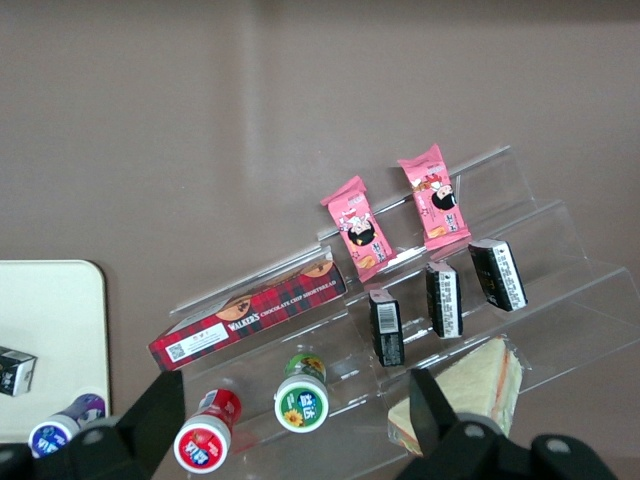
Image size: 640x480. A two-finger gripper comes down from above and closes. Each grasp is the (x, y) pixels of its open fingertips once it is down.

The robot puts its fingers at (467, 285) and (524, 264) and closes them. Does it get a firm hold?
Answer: Yes

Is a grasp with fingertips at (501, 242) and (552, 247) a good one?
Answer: No

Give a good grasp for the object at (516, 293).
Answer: [[469, 269], [521, 272]]

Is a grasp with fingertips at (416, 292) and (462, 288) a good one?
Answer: Yes

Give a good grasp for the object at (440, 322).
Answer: [[418, 298], [462, 294]]

